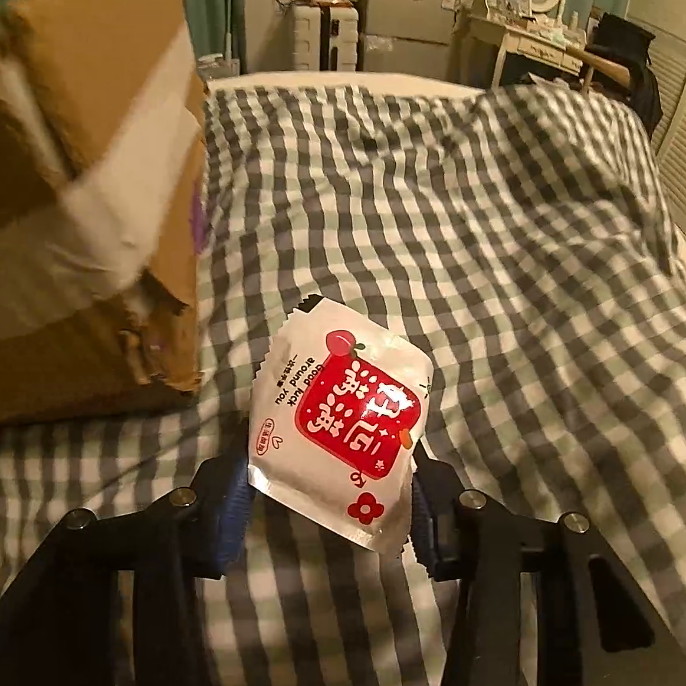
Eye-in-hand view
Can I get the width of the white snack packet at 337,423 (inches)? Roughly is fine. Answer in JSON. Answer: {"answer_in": 2}
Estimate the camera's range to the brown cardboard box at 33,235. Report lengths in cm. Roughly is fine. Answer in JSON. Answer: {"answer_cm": 5}
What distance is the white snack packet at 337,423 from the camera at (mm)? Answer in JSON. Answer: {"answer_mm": 94}
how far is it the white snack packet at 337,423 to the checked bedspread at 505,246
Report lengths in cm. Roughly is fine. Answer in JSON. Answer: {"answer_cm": 17}
